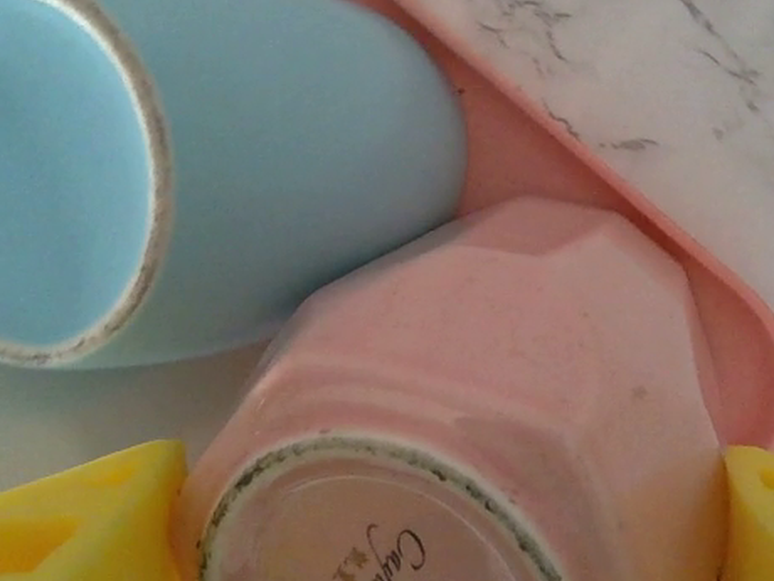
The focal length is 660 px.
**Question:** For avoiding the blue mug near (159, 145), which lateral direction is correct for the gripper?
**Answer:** Right

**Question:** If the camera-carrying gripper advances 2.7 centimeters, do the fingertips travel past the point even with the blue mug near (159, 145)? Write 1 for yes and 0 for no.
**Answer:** 1

